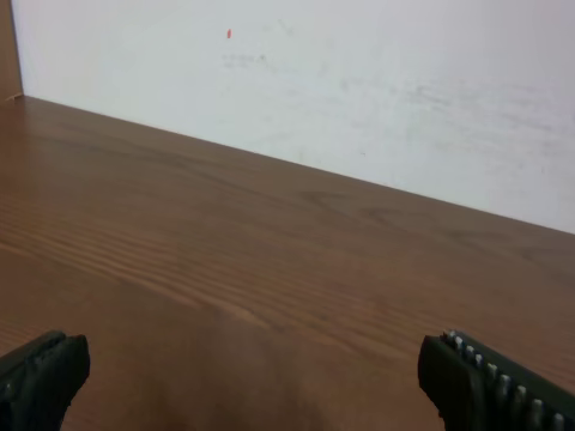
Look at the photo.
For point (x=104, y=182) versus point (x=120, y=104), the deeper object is point (x=120, y=104).
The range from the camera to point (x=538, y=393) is 2.7 inches.
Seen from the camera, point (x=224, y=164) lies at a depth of 22.3 inches.
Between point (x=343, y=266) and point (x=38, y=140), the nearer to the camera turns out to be point (x=343, y=266).
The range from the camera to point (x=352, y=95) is 22.2 inches.
